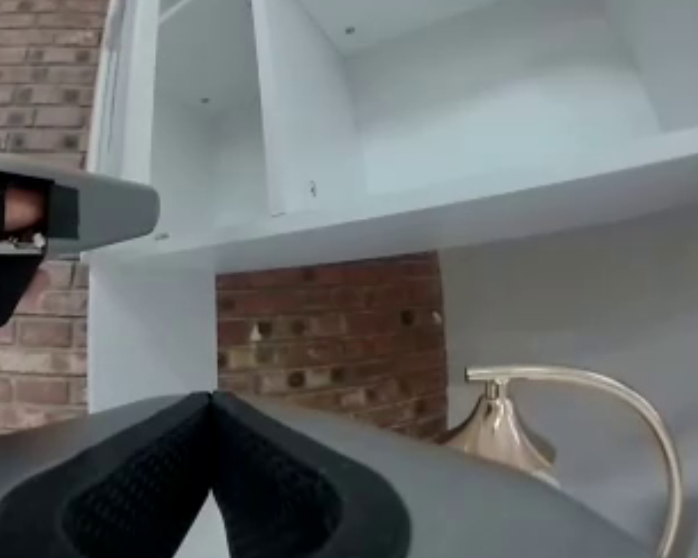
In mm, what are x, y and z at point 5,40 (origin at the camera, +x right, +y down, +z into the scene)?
(-777, -579, 421)

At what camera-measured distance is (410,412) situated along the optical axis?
92.8cm

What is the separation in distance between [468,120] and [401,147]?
96 mm

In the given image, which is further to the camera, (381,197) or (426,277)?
(426,277)

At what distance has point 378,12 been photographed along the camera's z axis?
41.3 cm

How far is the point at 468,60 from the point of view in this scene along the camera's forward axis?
44.4 cm

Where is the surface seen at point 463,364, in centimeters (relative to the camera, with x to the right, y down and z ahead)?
(30.6, 22.5, 96.6)

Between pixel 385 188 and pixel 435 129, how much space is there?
0.351 feet

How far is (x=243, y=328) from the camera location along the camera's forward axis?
70.7 cm

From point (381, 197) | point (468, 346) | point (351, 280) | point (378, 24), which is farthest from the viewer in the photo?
point (468, 346)

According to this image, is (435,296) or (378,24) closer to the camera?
(378,24)

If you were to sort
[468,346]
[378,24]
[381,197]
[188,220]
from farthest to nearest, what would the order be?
[468,346]
[188,220]
[378,24]
[381,197]

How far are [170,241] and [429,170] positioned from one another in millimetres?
348

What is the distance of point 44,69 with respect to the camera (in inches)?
19.09

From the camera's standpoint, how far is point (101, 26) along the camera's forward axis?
0.561 metres

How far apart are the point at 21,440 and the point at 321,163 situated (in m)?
0.330

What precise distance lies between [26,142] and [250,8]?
1.878 feet

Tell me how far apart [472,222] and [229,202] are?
0.425 meters

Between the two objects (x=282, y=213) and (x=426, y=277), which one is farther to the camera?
(x=426, y=277)

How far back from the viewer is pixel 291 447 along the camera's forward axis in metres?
0.080

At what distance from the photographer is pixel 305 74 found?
337 mm

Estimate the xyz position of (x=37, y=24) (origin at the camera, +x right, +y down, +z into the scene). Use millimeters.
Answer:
(-716, -637, 466)

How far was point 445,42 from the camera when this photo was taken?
45.2 cm
